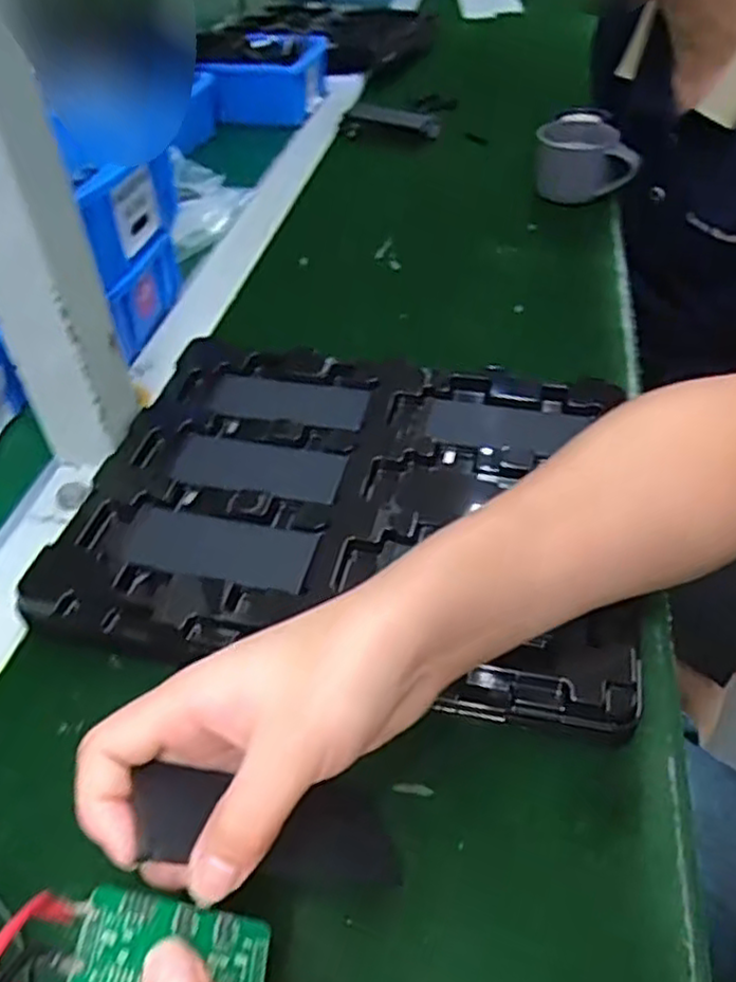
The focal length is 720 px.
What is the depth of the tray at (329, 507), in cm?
38.4
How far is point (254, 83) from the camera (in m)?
0.811
